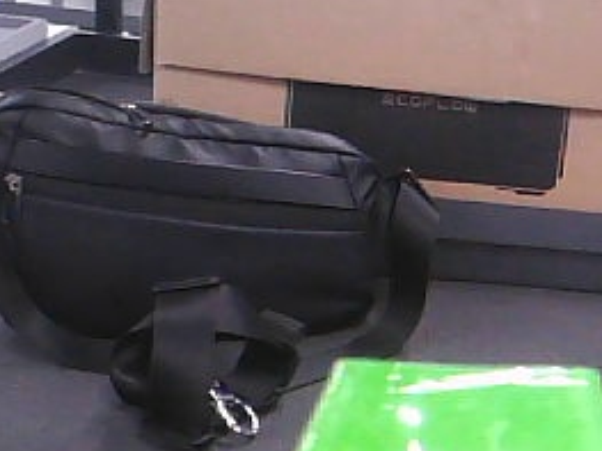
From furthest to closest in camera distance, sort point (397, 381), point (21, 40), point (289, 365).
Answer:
1. point (21, 40)
2. point (289, 365)
3. point (397, 381)

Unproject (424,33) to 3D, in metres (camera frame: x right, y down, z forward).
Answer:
(0.100, -0.155, 0.921)

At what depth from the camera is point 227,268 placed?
821 mm

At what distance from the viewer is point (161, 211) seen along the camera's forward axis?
81.4cm

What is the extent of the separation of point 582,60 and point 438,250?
0.20 metres

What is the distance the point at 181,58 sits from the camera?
36.97 inches

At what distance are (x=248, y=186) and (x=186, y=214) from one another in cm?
4.7

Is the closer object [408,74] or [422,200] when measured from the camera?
[422,200]

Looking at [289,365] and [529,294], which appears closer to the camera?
[289,365]

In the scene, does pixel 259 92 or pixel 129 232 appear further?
pixel 259 92

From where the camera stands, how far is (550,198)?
95.3 cm

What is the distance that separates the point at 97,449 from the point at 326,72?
0.38 meters

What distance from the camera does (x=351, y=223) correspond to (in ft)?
2.75

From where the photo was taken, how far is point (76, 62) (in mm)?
1762

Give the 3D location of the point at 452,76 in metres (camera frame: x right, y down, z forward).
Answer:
(0.123, -0.122, 0.929)

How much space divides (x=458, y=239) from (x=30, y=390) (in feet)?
1.22

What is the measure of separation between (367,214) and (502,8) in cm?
21.2

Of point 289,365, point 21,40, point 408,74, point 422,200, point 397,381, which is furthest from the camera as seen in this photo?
point 21,40

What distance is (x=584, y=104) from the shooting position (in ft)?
3.04

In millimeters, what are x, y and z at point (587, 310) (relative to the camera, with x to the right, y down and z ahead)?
(240, 71, 935)

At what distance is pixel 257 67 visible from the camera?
0.94 m

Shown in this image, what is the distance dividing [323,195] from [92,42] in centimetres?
103.8

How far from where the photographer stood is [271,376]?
0.76 meters
